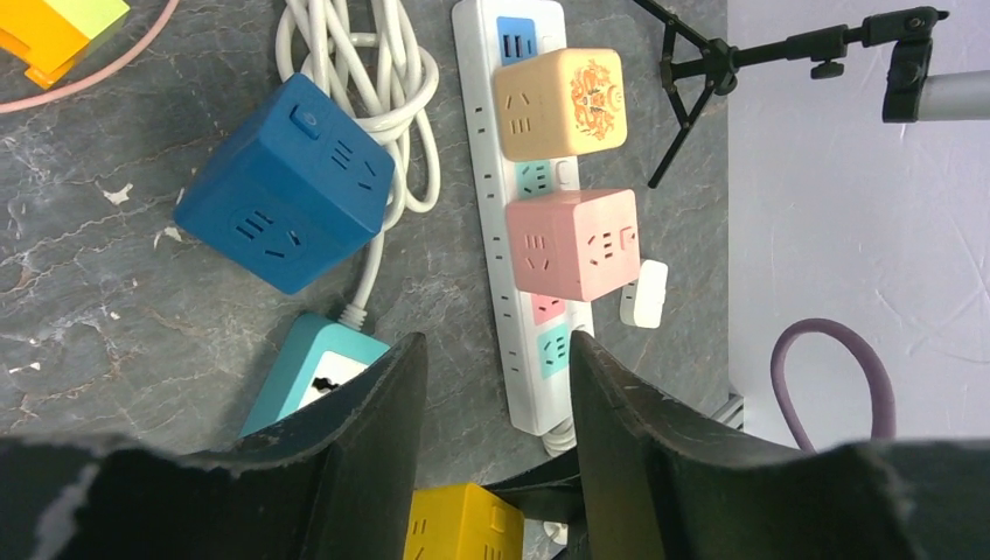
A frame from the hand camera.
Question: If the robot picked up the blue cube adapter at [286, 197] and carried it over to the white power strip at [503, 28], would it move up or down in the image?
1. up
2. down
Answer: 1

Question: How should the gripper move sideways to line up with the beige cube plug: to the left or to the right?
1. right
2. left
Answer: 1

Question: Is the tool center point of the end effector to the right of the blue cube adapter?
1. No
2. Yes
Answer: 2

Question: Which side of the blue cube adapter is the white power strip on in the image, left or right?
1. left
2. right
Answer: 2

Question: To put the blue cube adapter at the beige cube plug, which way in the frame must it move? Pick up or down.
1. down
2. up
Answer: 2

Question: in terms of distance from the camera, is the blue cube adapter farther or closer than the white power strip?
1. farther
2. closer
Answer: 2

